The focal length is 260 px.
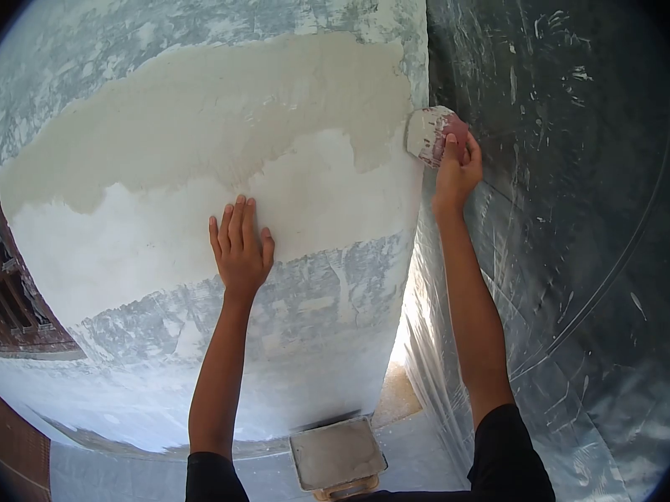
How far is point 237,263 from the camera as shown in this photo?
38.6 cm

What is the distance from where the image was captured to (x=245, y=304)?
1.300ft

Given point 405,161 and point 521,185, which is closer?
point 521,185

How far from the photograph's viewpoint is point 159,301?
41.1 centimetres

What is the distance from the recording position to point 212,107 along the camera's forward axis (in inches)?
11.19

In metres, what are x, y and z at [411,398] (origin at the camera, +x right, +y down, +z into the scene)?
(0.515, 0.990, 1.475)

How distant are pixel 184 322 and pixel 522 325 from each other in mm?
657

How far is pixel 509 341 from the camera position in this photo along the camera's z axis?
0.41 metres

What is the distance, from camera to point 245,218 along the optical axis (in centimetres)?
36.4

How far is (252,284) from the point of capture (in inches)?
15.84

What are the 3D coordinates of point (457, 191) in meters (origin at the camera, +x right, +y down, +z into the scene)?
(0.175, -0.086, 0.331)

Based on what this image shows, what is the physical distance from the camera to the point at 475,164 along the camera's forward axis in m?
0.33

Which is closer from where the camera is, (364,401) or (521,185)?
(521,185)

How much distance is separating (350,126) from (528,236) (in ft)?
1.03

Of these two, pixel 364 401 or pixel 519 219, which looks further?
pixel 364 401

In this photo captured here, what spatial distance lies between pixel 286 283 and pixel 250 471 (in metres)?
1.35

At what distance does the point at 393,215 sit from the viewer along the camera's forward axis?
1.530ft

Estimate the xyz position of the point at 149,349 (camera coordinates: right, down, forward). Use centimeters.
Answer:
(-44.0, 23.0, 46.1)

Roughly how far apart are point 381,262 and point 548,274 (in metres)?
0.32

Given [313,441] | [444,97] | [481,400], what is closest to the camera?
[481,400]

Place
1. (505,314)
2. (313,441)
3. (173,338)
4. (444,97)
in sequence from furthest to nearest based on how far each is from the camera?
(313,441), (173,338), (505,314), (444,97)

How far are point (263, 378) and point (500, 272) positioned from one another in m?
0.63

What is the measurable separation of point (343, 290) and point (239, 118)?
14.98 inches
